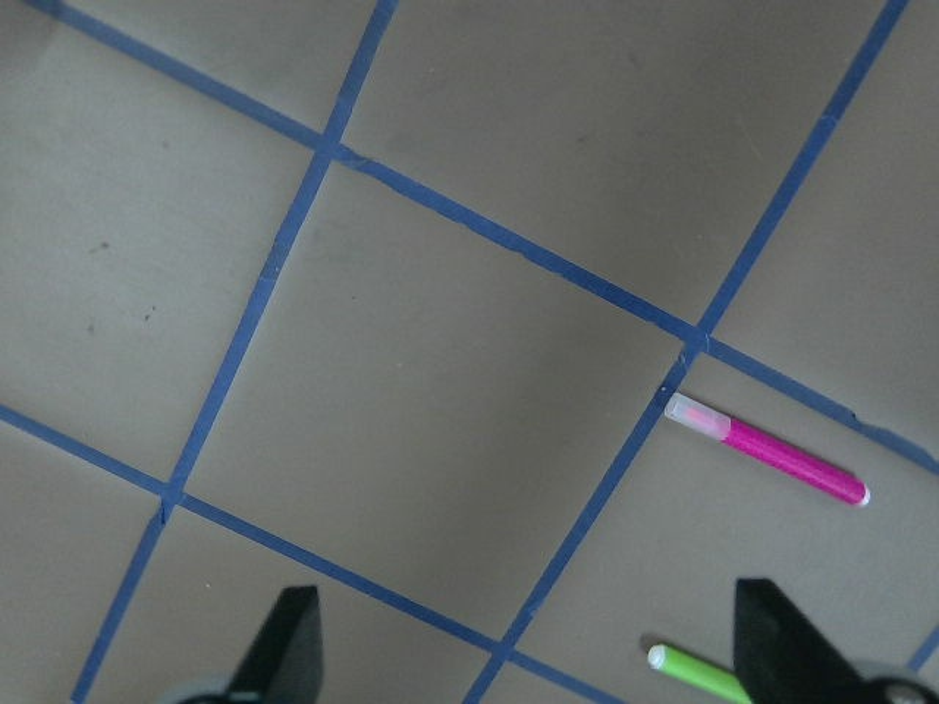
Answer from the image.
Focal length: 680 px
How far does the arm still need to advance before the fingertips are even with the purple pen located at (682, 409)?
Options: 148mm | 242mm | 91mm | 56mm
242mm
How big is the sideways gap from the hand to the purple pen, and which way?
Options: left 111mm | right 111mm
right 111mm
